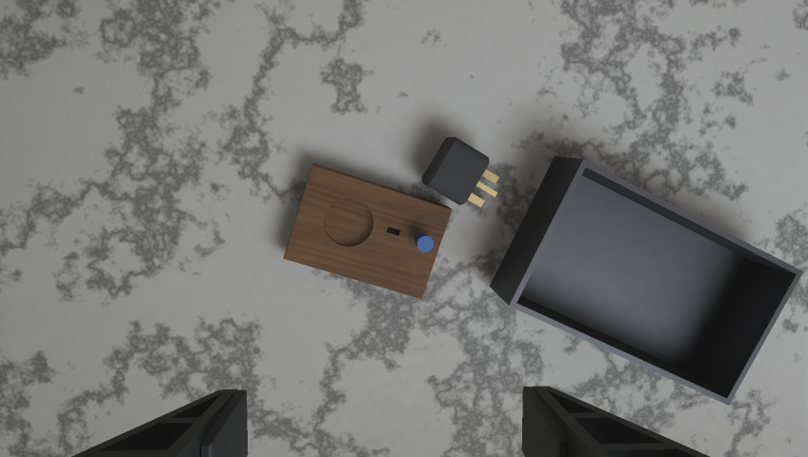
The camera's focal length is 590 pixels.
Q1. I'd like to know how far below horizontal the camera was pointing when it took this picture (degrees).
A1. About 79°.

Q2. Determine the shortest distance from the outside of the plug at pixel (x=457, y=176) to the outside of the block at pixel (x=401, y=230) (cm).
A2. About 0.6 centimetres.

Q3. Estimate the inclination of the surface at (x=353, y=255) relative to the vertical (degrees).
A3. About 90°.

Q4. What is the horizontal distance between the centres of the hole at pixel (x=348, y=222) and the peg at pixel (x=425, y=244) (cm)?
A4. About 5.9 centimetres.

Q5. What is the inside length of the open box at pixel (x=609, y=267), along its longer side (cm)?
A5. About 19.4 centimetres.

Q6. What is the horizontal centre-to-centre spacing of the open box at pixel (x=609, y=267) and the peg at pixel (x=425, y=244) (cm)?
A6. About 18.1 centimetres.

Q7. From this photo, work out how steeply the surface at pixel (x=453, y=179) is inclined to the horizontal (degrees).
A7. About 0°.

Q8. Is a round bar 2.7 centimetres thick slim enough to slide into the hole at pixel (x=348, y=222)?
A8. Yes.

